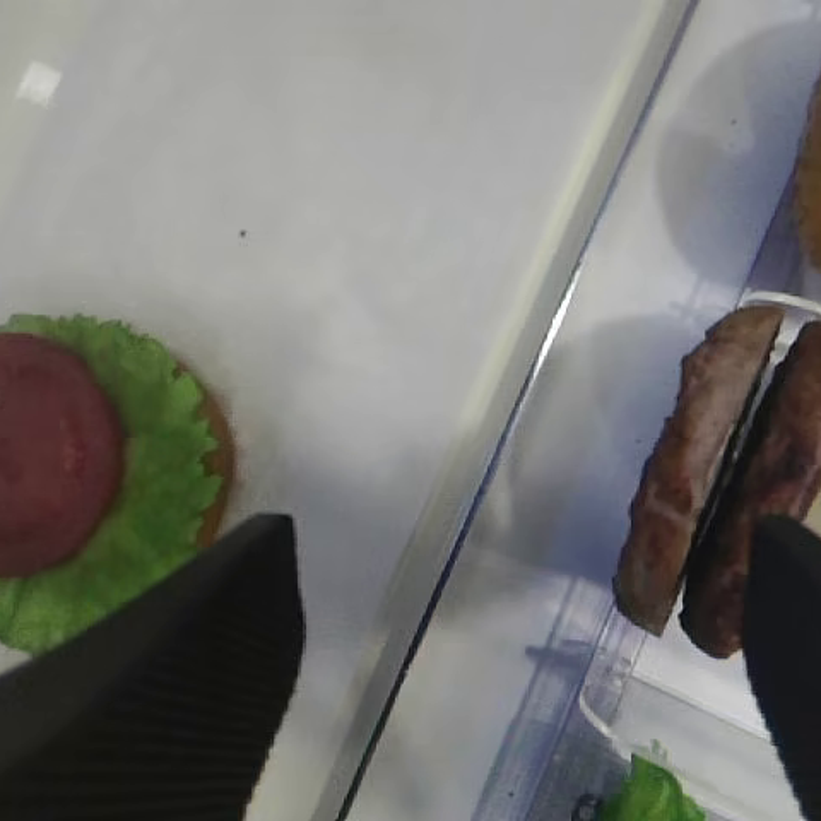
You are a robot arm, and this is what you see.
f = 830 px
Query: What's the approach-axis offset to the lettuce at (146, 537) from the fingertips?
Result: 14.1 cm.
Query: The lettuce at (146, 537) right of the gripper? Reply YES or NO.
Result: NO.
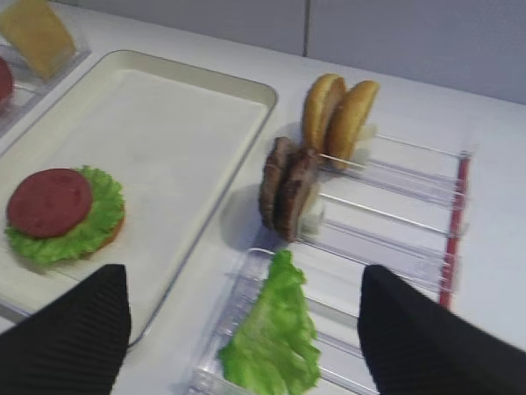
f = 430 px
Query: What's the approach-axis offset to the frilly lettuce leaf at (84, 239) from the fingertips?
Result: 26.5 cm.
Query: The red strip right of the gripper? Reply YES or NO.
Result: YES.
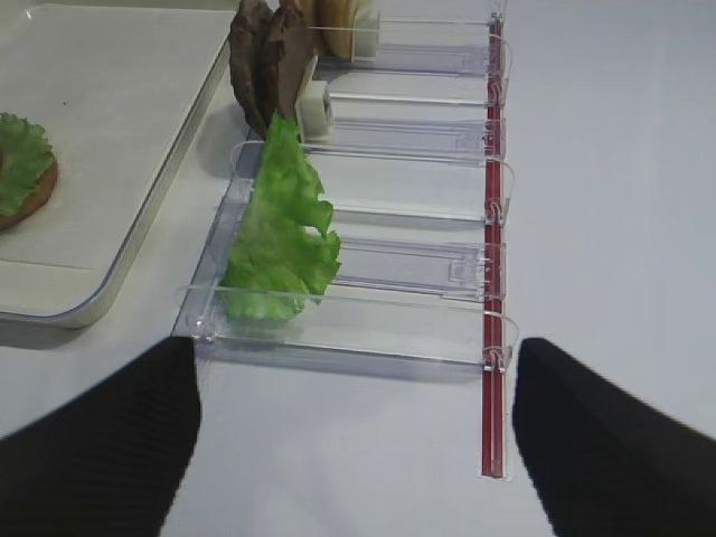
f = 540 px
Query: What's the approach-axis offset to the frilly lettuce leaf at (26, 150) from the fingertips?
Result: 28.5 cm.
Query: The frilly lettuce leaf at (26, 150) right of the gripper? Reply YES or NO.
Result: NO.
